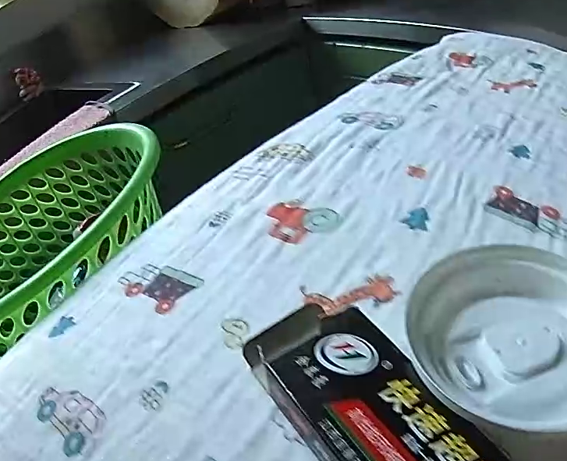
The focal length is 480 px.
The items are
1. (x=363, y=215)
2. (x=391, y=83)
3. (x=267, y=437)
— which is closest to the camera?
(x=267, y=437)

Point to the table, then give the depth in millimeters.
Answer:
(418, 135), 332 millimeters

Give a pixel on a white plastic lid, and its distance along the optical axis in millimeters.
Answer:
[523, 338], 173 millimeters

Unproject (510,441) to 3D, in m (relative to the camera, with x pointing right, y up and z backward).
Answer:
(0.082, -0.073, -0.146)

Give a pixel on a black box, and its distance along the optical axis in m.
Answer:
[380,439], 0.141 m

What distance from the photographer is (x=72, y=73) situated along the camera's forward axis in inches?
37.42

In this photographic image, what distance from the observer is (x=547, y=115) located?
1.079 feet

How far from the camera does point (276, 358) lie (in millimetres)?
181

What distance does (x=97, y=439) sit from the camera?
0.634ft

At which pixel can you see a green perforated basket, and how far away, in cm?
(31, 228), 50.2 cm

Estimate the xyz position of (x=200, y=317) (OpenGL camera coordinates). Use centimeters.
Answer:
(-4.2, -4.2, -23.7)

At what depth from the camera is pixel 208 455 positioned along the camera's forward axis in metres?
0.174

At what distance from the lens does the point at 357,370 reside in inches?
6.54

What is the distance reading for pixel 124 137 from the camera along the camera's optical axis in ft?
1.483

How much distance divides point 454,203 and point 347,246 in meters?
0.067

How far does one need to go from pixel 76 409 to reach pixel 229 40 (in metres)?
0.679

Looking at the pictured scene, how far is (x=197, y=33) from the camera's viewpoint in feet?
2.830

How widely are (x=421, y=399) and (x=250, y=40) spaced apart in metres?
0.687

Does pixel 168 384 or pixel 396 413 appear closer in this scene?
pixel 396 413

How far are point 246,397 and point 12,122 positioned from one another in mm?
914
